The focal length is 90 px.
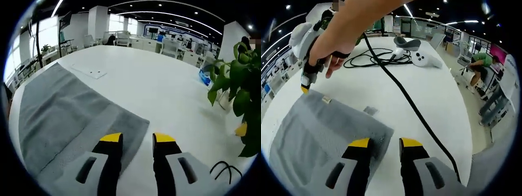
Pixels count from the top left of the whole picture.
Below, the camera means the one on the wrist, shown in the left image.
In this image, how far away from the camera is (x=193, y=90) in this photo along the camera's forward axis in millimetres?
273

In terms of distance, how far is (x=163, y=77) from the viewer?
319mm

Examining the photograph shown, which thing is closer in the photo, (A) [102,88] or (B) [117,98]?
(B) [117,98]

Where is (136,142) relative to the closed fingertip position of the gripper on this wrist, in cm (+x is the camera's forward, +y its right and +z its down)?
(0.2, -0.9, 2.3)

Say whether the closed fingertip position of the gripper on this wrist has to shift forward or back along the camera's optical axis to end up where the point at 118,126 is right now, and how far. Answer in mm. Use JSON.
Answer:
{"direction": "forward", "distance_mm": 23}

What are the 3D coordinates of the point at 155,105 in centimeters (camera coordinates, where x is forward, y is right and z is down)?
(20.0, 4.8, 2.3)

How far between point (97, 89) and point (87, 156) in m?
0.203

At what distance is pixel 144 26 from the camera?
5.149 metres

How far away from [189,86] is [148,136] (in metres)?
0.263

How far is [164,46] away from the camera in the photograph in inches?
76.90

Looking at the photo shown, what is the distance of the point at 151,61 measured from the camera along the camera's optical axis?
0.461 metres

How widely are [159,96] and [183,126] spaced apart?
103 millimetres

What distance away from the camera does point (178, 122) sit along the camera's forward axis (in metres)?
0.164

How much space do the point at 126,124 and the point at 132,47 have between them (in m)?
2.789

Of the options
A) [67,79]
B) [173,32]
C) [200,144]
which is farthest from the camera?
[173,32]

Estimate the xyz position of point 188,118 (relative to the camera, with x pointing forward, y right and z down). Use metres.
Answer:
(0.172, 0.129, 0.055)

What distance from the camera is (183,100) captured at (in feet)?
0.728

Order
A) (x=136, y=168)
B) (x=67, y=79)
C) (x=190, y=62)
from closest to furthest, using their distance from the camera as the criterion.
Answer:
(x=136, y=168), (x=67, y=79), (x=190, y=62)

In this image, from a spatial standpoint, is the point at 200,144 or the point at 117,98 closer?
the point at 200,144

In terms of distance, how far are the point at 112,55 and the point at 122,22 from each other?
6066 millimetres

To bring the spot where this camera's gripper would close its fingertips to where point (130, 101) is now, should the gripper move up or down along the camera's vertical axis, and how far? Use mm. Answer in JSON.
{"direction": "up", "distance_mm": 42}

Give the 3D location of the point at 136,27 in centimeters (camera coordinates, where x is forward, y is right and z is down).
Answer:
(515.6, 15.9, -527.7)

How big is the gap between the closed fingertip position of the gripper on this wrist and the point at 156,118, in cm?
5.6

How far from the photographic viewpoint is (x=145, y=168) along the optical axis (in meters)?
0.095

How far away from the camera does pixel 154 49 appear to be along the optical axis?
215.9 centimetres

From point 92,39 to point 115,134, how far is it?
383.7 centimetres

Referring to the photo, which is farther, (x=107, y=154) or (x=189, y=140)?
(x=189, y=140)
